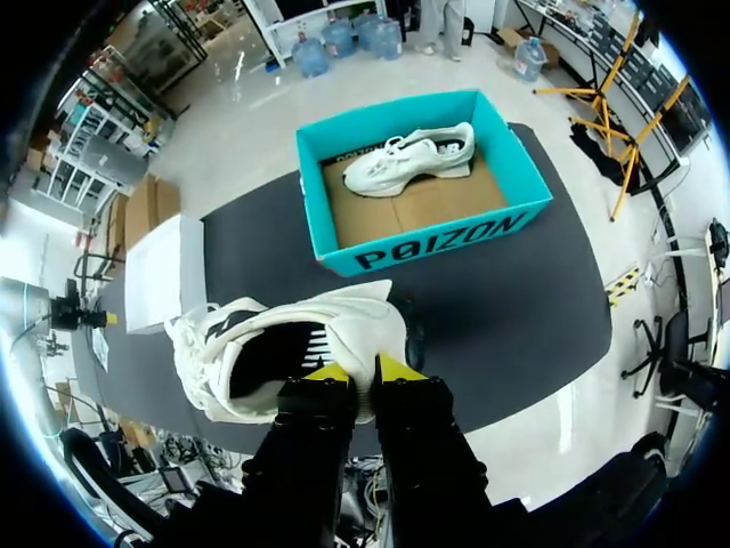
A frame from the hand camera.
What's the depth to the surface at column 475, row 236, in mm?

414 millimetres.

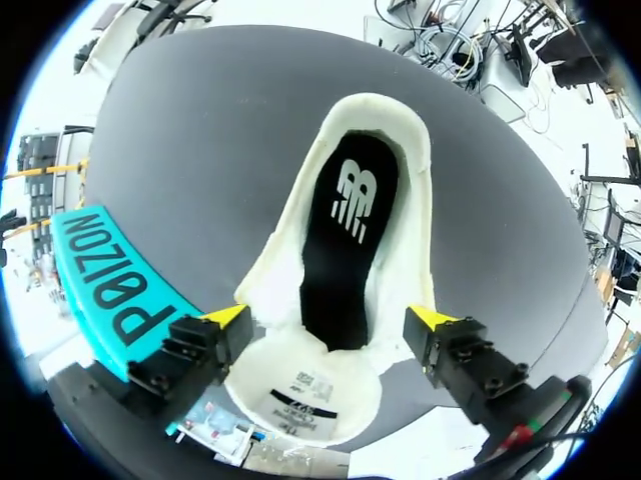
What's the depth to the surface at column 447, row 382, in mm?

53 millimetres.

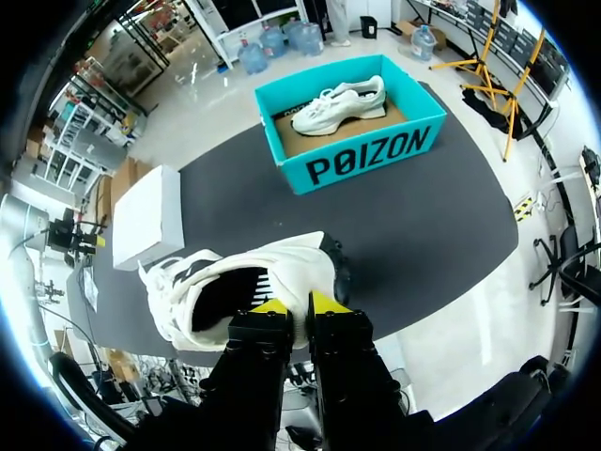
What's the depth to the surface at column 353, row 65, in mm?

432 millimetres.

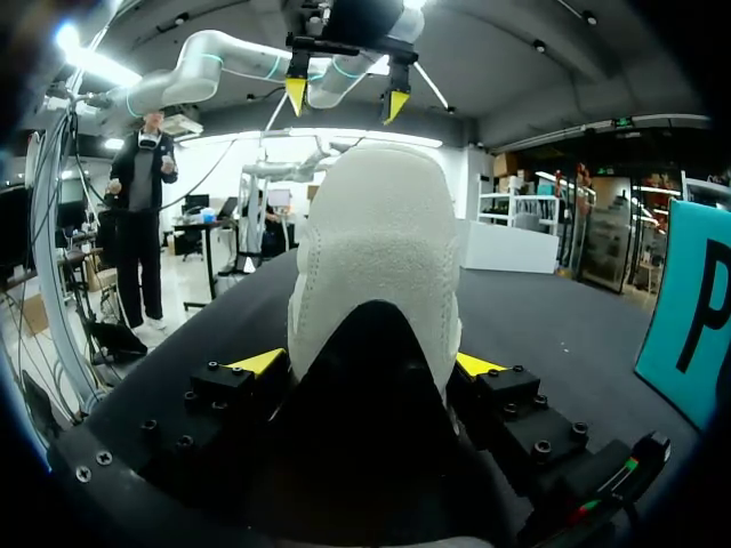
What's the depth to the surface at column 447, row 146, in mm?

4549 millimetres.

